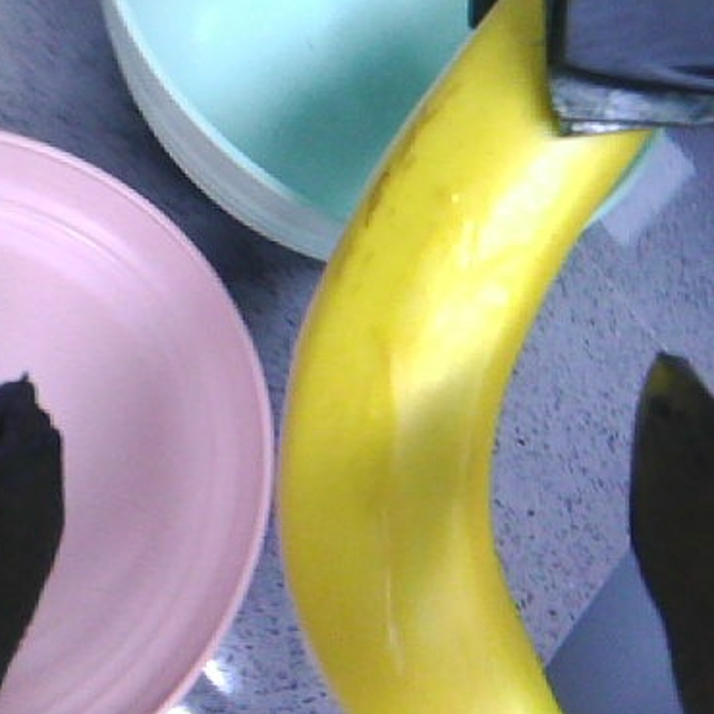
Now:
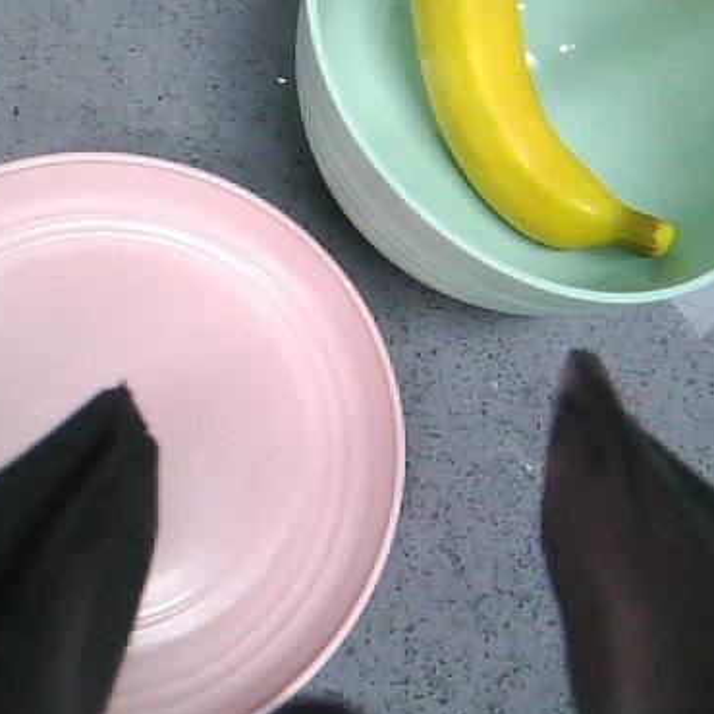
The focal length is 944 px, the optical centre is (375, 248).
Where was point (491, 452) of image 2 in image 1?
hidden
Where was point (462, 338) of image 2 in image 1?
hidden
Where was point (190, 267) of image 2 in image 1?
[6, 247]
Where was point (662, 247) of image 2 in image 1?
hidden
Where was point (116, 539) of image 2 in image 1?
on the gripper
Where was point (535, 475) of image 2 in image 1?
hidden
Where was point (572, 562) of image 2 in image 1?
on the gripper
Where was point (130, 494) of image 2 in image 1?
on the gripper
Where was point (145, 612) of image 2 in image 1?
out of view
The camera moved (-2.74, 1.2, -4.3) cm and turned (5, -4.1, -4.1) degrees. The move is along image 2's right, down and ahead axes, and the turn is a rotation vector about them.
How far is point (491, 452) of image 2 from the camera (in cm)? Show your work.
In image 1: hidden, so can't triangulate
Depth ~ 37.8 cm
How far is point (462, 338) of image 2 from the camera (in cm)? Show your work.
In image 1: hidden, so can't triangulate
Depth ~ 39.2 cm
